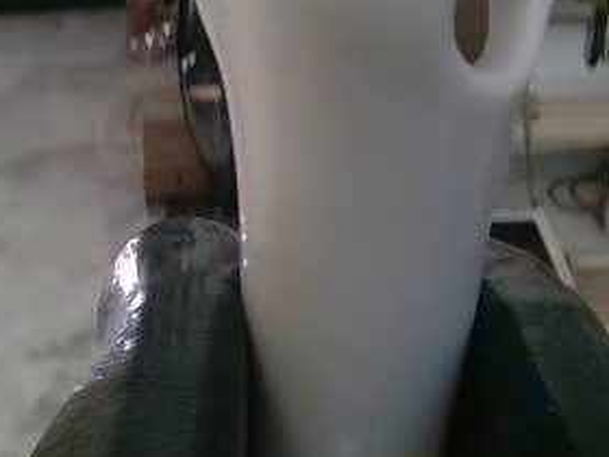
For the point at (401, 40) and the point at (481, 299), which is farther from the camera? -> point at (481, 299)
What depth does the camera see the point at (290, 79) at? Measure in centimeters. Roughly is fine. Digits only. -> 6
Estimate depth: the point at (320, 116). Measure in centimeters. Roughly is fine. Digits only. -> 6
What is the depth value of the point at (294, 279)? Measure in centimeters. Roughly is fine. Digits only. -> 7
camera to the point at (490, 199) distance pls
Measure in centimeters. Roughly is fine. Digits only. -> 7
